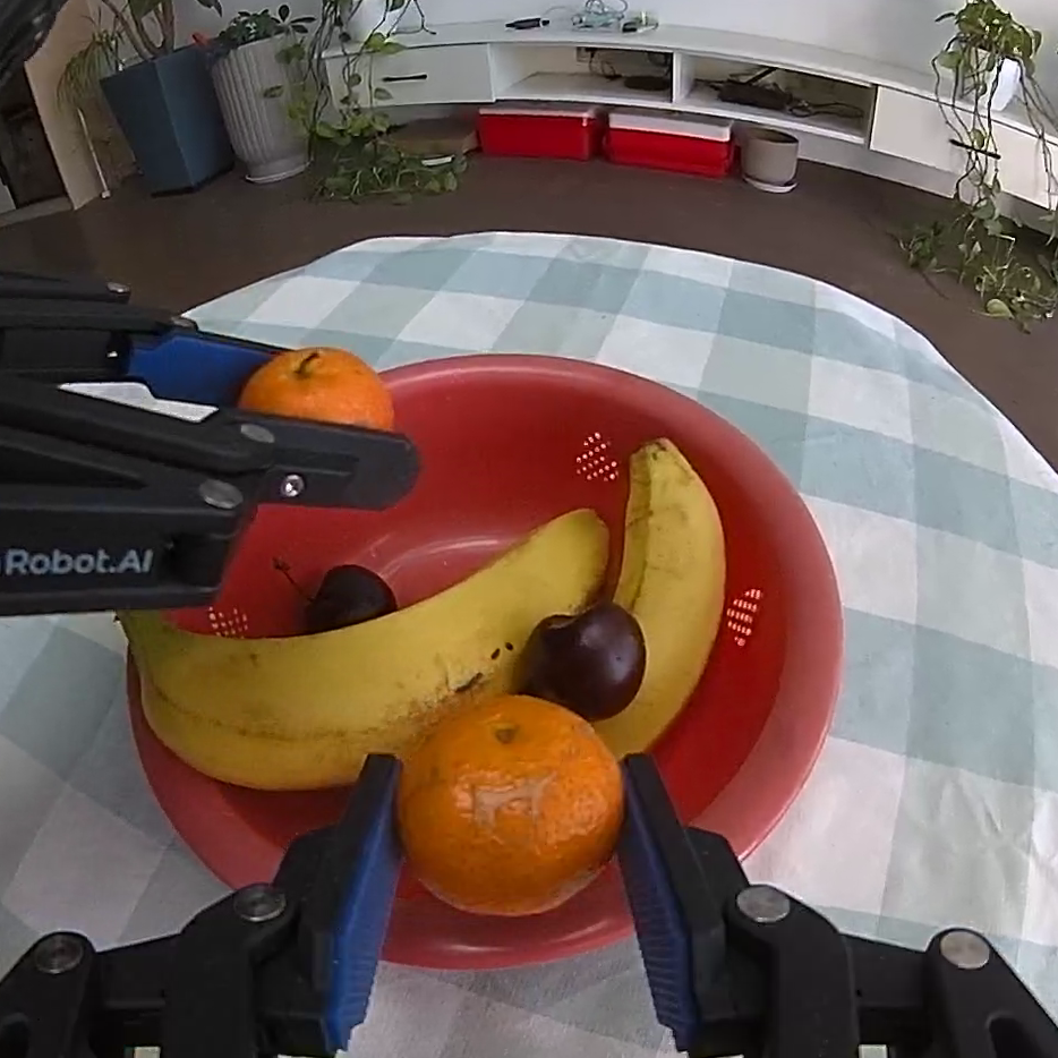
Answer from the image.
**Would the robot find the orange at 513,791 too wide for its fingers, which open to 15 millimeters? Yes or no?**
yes

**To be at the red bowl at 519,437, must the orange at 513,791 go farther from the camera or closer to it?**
farther

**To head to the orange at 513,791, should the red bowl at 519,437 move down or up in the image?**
down

